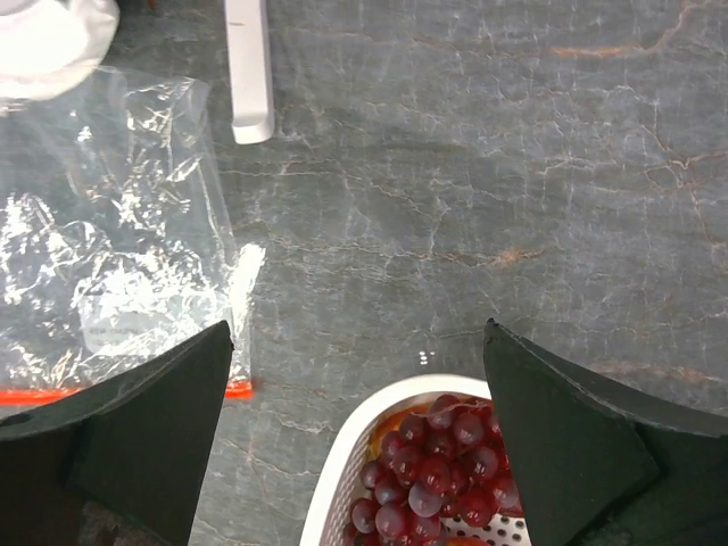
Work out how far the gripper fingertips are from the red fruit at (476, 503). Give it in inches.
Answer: 7.1
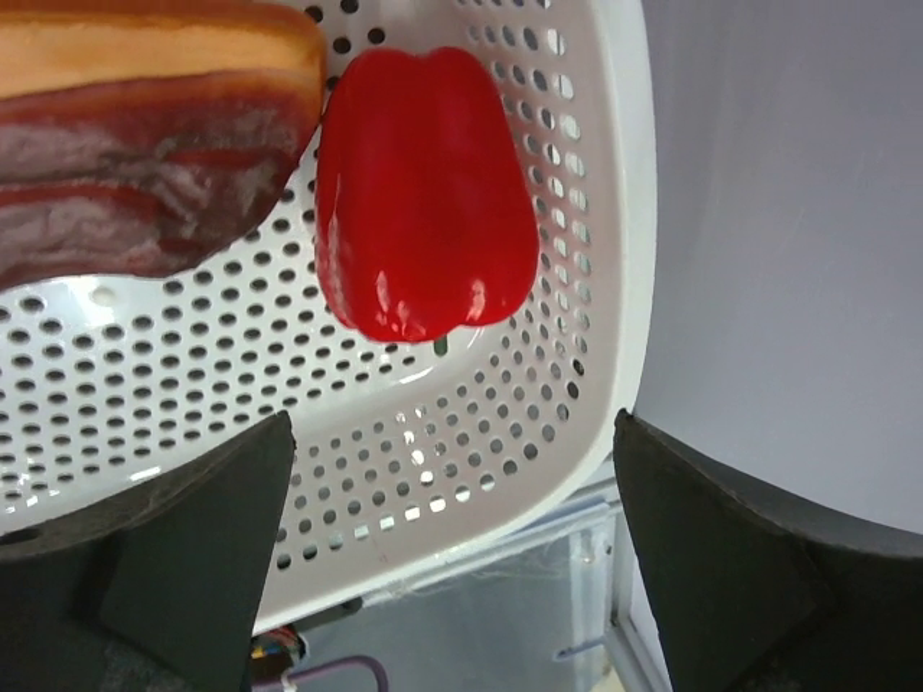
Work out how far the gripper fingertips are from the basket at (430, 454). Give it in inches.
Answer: 4.6
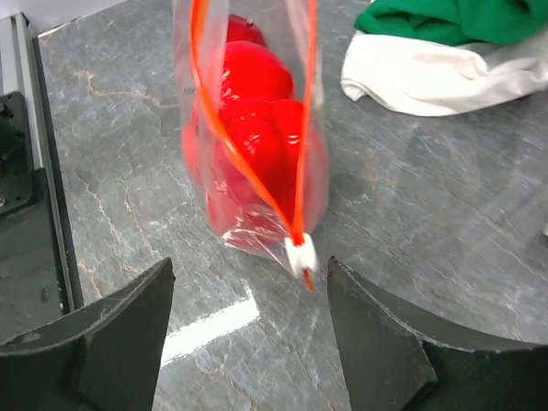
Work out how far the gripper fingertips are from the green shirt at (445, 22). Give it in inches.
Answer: 15.1
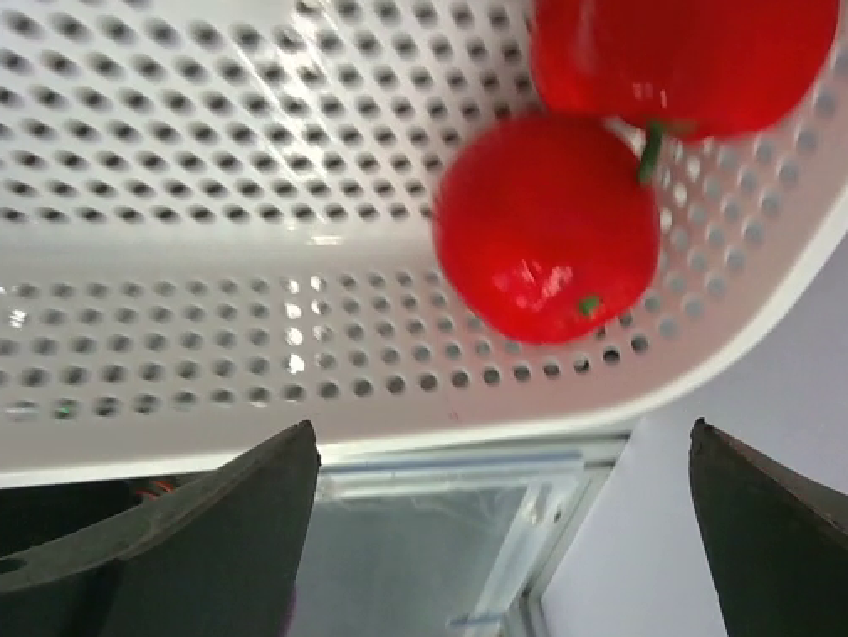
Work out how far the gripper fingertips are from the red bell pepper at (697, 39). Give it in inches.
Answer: 4.1
